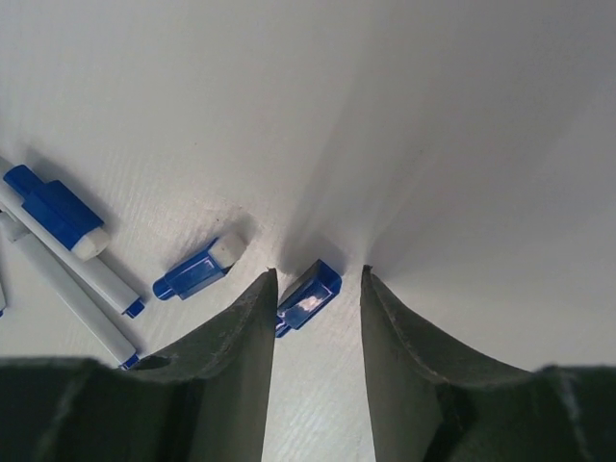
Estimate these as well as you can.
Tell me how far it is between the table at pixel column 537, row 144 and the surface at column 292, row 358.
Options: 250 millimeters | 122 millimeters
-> 122 millimeters
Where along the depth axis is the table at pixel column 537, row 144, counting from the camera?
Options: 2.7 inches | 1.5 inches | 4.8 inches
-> 4.8 inches
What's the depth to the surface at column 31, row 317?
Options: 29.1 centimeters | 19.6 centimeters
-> 19.6 centimeters
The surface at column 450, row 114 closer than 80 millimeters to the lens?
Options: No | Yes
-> No
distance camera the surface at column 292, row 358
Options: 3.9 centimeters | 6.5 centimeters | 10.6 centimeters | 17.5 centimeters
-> 17.5 centimeters
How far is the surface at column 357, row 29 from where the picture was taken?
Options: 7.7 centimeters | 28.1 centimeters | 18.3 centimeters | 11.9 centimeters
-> 11.9 centimeters
